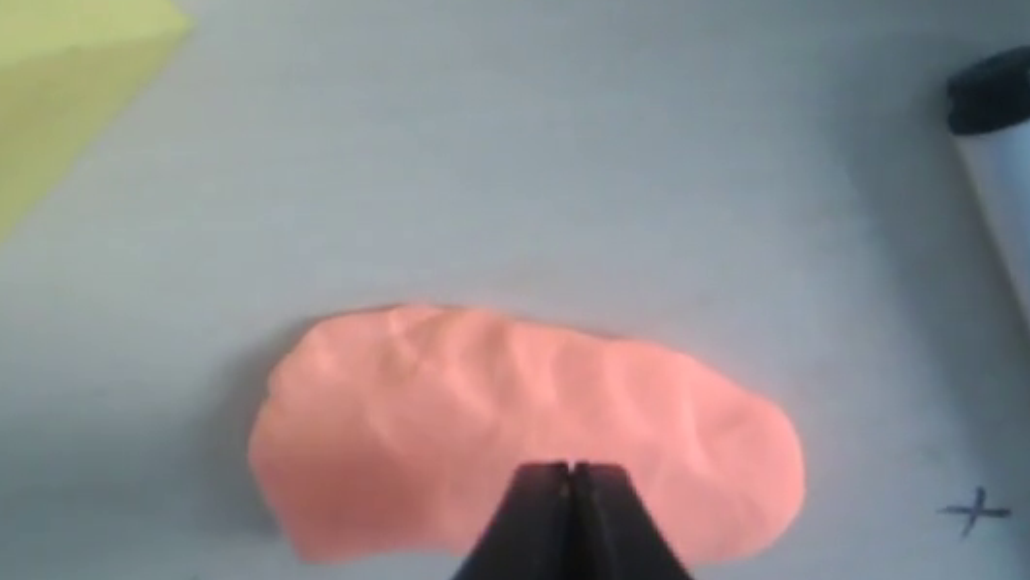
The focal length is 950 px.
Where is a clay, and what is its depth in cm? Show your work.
Position in the image: (404, 412)
Endpoints: (253, 433), (794, 433)
Size in the image = 794 - 253 = 541 px
Real size ~ 8.2 cm
Distance = focal length * real size / size in the image = 950 * 8.2 / 541 = 14.4 cm
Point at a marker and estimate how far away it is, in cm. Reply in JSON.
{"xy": [1021, 121], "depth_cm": 12.0}
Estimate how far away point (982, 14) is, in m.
0.13
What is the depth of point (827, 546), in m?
0.15
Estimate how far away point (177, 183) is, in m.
0.14
